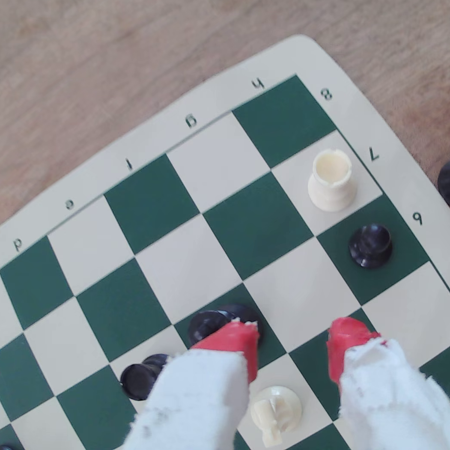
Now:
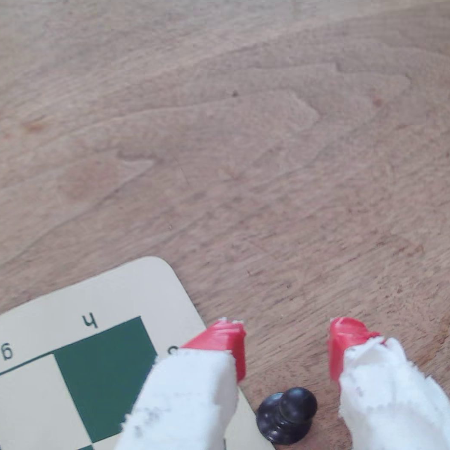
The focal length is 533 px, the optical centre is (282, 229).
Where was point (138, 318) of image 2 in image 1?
[296, 76]
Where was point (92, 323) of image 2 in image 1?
[260, 85]
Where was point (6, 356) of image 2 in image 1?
[191, 124]
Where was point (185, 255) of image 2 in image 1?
[321, 31]
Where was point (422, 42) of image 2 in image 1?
out of view
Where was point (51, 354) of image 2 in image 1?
[231, 113]
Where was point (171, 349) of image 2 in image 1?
[323, 92]
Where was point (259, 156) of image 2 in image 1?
out of view
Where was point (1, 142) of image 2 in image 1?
out of view
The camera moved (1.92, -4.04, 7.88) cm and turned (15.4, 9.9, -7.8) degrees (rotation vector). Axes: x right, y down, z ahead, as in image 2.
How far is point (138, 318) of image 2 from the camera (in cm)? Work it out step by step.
Same point in image 1: (296, 76)
Lens distortion: too large to triangulate
Depth ~ 18.4 cm
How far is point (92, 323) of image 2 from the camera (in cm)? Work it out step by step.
Same point in image 1: (260, 85)
Lens distortion: too large to triangulate
Depth ~ 18.1 cm
